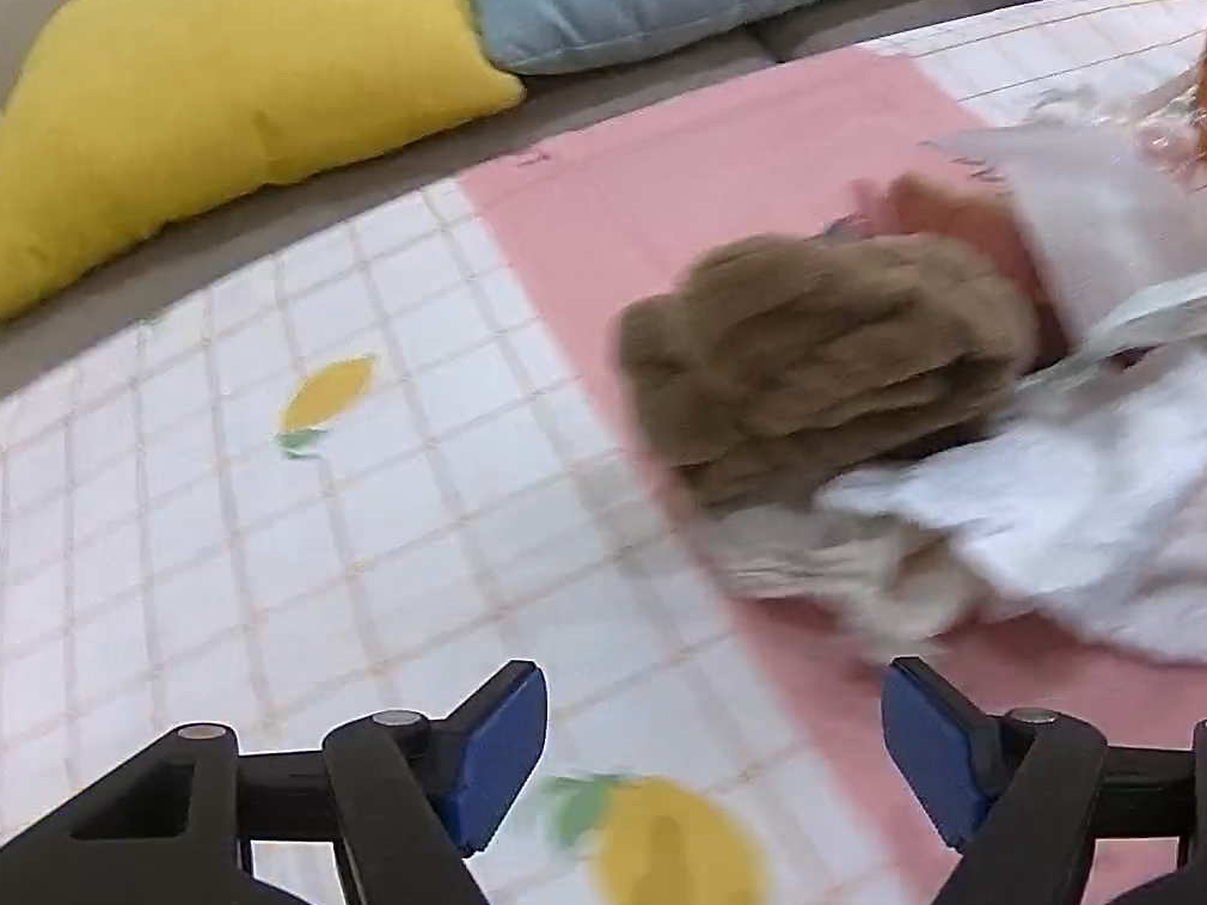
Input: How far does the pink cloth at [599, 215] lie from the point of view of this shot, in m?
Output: 0.461 m
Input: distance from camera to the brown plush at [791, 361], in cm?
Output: 25.4 cm
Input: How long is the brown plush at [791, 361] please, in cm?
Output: 12.2 cm
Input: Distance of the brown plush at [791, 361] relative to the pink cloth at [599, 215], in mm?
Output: 246 mm
